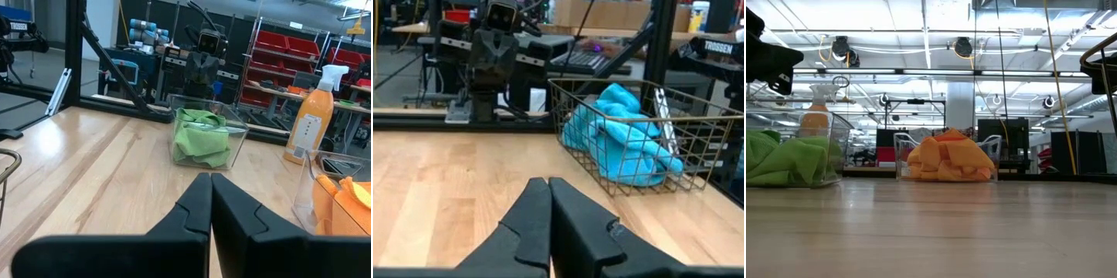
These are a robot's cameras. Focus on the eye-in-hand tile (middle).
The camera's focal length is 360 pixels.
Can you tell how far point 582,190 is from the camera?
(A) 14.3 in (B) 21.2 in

B

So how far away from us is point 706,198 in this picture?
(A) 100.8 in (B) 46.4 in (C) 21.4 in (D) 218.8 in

C

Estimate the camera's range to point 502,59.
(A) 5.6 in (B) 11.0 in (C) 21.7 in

C

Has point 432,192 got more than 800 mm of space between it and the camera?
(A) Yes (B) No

B

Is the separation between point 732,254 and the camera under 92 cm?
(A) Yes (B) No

A

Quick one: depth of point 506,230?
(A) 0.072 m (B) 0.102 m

A

